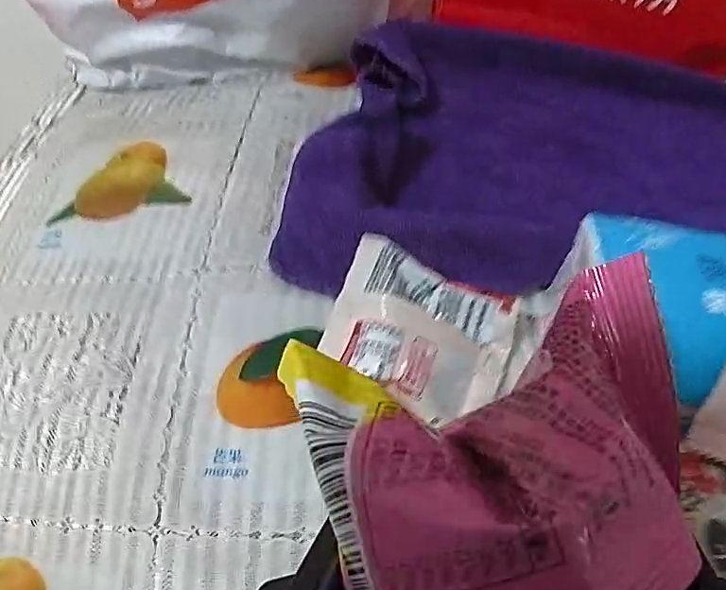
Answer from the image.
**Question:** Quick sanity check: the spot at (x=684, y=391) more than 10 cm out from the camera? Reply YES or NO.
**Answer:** YES

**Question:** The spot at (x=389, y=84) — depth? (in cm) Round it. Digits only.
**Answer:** 31

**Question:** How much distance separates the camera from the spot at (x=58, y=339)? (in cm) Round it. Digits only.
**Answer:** 25

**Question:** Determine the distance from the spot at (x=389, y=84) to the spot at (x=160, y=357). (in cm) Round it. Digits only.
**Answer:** 19

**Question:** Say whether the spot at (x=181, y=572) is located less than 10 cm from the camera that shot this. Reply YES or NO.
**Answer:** NO

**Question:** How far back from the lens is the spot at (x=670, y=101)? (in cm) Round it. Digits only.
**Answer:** 37

